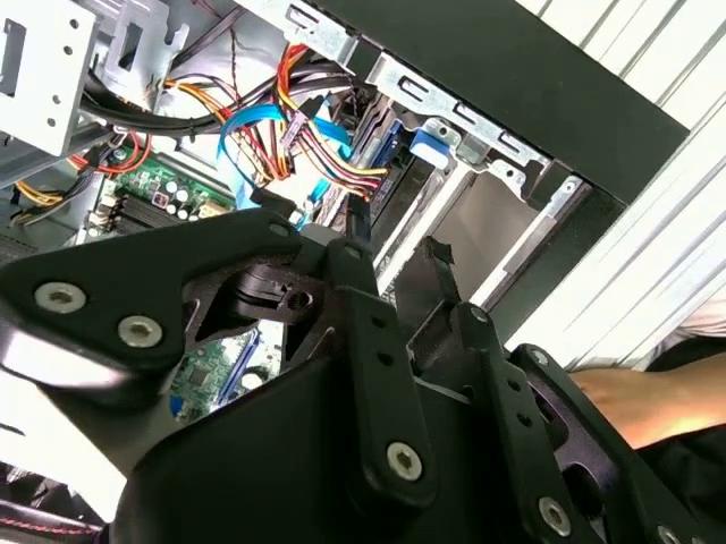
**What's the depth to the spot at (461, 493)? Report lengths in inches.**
Its depth is about 2.8 inches.

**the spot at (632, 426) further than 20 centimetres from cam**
yep

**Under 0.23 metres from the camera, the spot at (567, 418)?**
yep

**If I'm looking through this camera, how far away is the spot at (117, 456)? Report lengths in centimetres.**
6.1 centimetres.

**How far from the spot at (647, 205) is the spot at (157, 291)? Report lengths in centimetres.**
41.9 centimetres or so.

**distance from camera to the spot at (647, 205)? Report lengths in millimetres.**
I'd say 381 millimetres.

